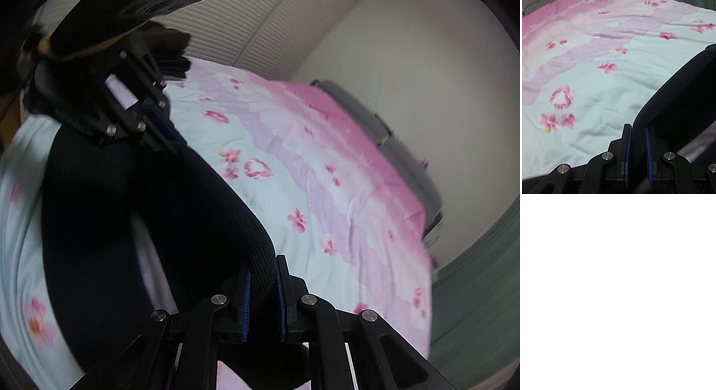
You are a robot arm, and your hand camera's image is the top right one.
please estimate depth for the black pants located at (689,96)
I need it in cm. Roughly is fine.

~13 cm

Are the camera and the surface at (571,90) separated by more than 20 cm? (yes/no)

yes

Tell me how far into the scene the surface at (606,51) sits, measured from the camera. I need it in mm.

~451 mm

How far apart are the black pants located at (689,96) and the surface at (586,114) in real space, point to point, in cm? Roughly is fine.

~24 cm

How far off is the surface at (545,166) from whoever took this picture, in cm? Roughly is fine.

~26 cm

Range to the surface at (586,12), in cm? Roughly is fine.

~77 cm

